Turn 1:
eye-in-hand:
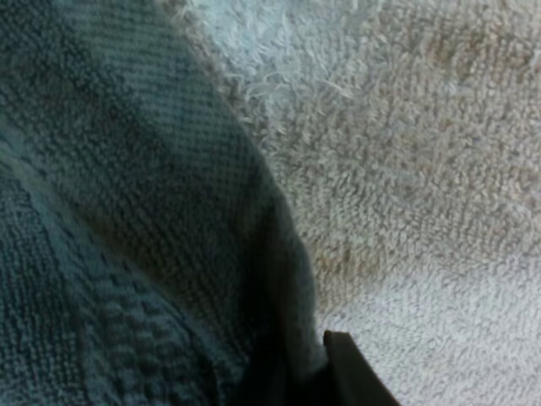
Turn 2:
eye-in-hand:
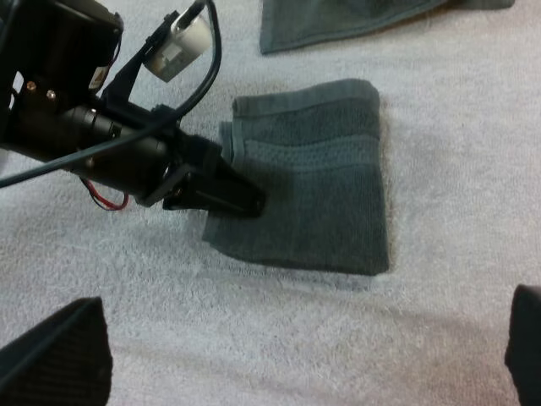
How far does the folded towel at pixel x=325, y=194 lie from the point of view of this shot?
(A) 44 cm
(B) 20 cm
(A)
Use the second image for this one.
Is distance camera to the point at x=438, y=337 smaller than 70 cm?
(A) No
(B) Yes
(B)
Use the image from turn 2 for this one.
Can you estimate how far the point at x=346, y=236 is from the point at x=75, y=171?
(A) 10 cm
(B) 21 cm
(B)
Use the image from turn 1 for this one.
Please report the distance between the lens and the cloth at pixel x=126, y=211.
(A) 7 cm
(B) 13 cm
(B)
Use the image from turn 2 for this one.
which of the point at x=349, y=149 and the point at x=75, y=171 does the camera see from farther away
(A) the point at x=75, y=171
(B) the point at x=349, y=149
(B)
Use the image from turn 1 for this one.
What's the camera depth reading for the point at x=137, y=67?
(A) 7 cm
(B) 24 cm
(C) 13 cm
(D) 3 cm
(C)
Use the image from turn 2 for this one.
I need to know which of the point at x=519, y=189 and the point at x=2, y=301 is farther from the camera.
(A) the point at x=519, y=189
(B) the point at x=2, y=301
(B)
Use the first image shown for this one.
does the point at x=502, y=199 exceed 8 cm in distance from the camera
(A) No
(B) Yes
(B)
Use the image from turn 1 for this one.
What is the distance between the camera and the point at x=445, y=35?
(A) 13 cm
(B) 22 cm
(A)
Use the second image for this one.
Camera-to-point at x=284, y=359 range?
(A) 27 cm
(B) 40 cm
(B)
